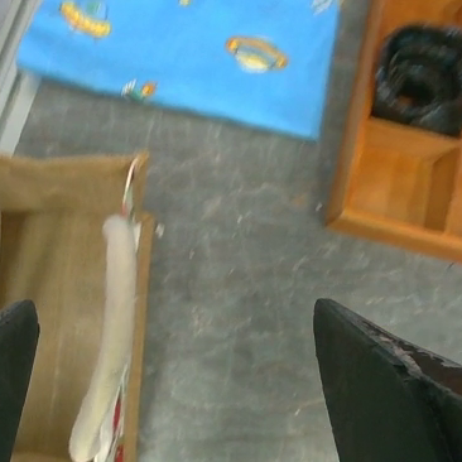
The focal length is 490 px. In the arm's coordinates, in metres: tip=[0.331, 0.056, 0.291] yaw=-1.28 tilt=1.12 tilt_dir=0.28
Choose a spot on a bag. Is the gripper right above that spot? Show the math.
Bag: pixel (5, 231)
Going straight down, the gripper lands at: (168, 345)
Error right in the picture ~ -0.141 m
Error up in the picture ~ 0.098 m
Picture right, in the arm's axes = (cos(yaw), sin(yaw)) = (cos(-1.28), sin(-1.28)) = (0.287, -0.958)
Picture up, in the arm's axes = (-sin(yaw), cos(yaw)) = (0.958, 0.287)
Move = error right * picture right + error up * picture up = -0.141 * (0.287, -0.958) + 0.098 * (0.958, 0.287) = (0.053, 0.163) m
New position = tip + move = (0.331, 0.056) + (0.053, 0.163) = (0.384, 0.219) m
Length of the move = sqrt(0.053**2 + 0.163**2) = 0.171 m
Lined up (within 0.02 m)? 0.171 >= 0.02, so no
